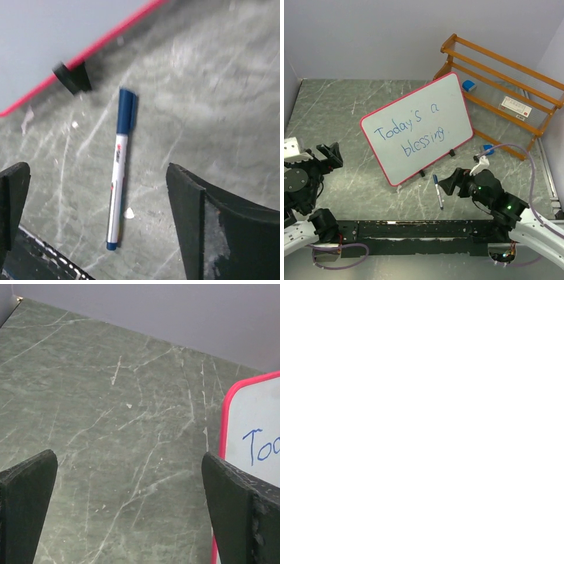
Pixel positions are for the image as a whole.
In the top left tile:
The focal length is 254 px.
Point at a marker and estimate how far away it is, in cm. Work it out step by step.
Position in the image: (119, 169)
Edge pixels: (114, 250), (128, 90)
Size in pixels = √((128 - 114)² + (250 - 90)²) = 161 px
Actual size ≈ 13.9 cm
Distance = focal length · actual size / size in pixels = 254 · 13.9 / 161 = 21.9 cm
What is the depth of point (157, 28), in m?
0.218
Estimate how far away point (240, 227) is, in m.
0.070
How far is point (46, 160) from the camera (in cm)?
28.8
